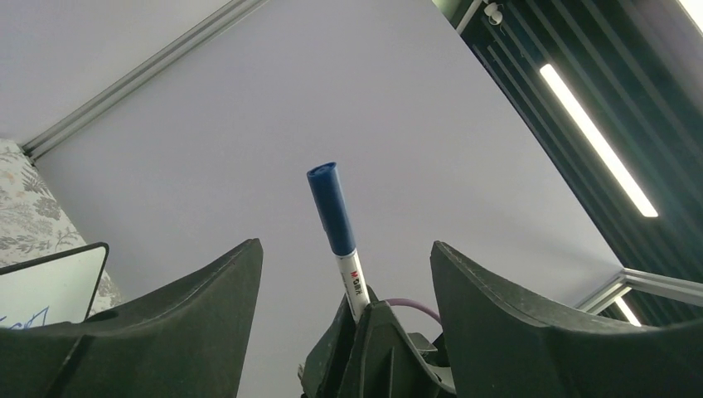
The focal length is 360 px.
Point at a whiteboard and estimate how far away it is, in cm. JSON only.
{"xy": [47, 283], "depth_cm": 38.7}
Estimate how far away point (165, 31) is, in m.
0.764
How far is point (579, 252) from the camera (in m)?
0.830
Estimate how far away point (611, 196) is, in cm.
254.6
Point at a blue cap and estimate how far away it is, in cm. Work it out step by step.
Location: (323, 177)
Endpoints: (319, 213), (345, 207)
Size in the image = sqrt((345 - 319)^2 + (213 - 207)^2) = 27 px
True size: about 1.0 cm
Depth = focal length * true size / size in the image = 360 * 1.0 / 27 = 13.3 cm
